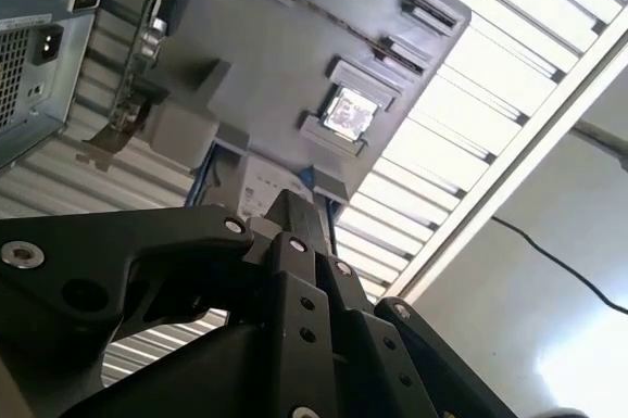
How far should the jaws open to grab the processor chip near (351, 112)? Report lengths in mm. Reply in plain English.
=> Maybe 35 mm.
Depth reading at the processor chip near (351, 112)? Report lengths in mm. Reply in plain English.
=> I'd estimate 333 mm.
